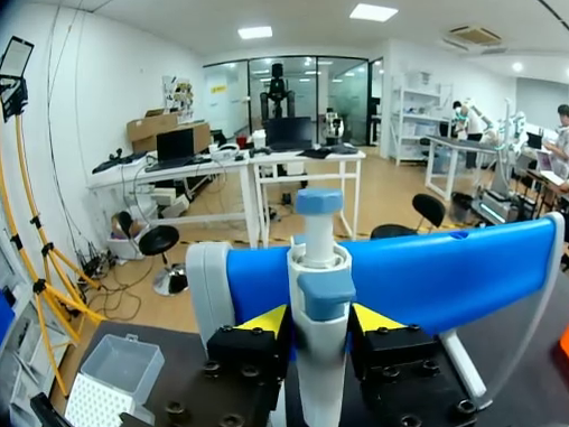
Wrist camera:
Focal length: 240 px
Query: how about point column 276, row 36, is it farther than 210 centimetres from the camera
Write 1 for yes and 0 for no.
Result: 1
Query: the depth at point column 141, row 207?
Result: 225 centimetres
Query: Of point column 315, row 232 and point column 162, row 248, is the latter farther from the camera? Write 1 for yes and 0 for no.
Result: 1
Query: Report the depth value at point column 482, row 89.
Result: 330 centimetres
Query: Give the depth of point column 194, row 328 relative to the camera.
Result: 123 centimetres
